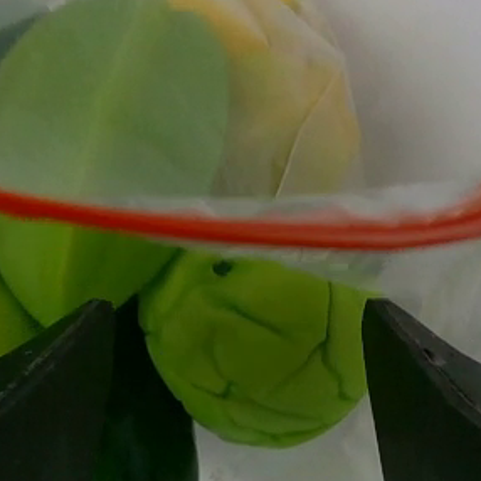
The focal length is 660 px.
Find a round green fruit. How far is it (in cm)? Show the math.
Location: (251, 338)
Opposite edges: (239, 443), (264, 263)
Size in the image = √((264 - 239)² + (443 - 263)²) = 182 px
True size ≈ 4.8 cm
Distance = focal length × true size / size in the image = 660 × 4.8 / 182 = 17.4 cm
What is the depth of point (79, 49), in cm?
16.1
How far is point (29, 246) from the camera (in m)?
0.160
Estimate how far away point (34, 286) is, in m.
0.161
